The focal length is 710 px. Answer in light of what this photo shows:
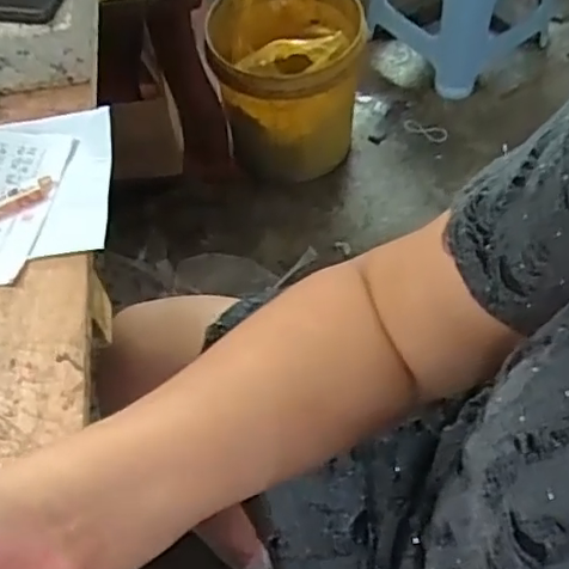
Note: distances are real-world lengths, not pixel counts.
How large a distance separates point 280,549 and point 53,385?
0.692 ft

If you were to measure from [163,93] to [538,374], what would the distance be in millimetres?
1001

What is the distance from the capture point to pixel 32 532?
260mm

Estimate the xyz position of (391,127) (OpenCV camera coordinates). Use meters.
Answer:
(0.215, -0.317, 1.442)

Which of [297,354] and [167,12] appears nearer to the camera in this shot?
[297,354]

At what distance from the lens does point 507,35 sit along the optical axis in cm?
145.7

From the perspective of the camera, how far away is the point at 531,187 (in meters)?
0.292

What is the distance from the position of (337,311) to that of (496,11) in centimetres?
123.6

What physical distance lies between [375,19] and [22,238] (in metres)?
1.180

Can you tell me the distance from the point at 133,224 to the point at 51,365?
35.05 inches

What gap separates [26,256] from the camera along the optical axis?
1.557 ft

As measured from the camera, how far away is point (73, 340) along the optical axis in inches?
17.39

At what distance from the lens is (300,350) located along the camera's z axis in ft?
1.144

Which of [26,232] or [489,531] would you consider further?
[26,232]

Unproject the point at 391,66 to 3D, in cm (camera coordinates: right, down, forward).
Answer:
(23.4, -47.9, 157.0)

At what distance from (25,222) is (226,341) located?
0.213 m

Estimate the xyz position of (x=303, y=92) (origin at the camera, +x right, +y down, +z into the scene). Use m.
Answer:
(0.030, -0.319, 1.184)

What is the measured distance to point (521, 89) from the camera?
4.997 feet

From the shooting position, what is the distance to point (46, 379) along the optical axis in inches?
16.97

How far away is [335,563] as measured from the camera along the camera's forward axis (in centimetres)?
50.6

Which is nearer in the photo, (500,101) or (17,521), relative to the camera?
(17,521)

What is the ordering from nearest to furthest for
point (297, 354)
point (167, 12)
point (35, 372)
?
point (297, 354) < point (35, 372) < point (167, 12)

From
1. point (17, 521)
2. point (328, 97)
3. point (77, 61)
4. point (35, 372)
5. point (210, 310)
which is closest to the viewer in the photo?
point (17, 521)
